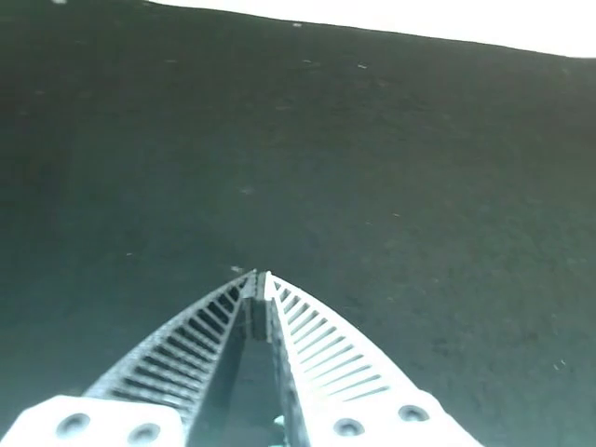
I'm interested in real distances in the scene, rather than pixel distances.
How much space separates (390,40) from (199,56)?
0.157m

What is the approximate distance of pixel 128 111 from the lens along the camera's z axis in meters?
0.301

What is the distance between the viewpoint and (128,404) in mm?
76

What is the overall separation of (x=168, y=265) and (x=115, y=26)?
0.635ft

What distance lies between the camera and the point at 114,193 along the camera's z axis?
0.280 metres

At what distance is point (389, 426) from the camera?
0.074 metres

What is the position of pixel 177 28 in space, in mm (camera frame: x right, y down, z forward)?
(-94, -153, 328)

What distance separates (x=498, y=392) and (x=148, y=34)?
0.353m

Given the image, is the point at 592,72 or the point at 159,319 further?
the point at 592,72

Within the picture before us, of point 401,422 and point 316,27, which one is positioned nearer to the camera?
point 401,422

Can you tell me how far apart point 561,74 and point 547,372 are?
0.253 metres

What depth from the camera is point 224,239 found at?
0.915 feet

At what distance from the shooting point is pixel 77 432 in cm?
7.2

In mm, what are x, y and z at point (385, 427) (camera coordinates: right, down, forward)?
(15, 35, 74)

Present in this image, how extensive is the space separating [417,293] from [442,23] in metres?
0.221

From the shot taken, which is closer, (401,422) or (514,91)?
(401,422)

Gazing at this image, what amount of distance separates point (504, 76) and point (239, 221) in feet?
0.841

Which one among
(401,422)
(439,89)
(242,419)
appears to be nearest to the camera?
(401,422)

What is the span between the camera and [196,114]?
1.009ft

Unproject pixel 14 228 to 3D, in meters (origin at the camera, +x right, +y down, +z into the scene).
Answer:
(-0.178, 0.002, 0.264)

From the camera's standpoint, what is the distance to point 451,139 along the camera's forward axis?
32.9cm

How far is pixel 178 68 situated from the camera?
12.51 inches

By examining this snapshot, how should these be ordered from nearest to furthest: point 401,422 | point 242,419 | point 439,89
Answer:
point 401,422, point 242,419, point 439,89
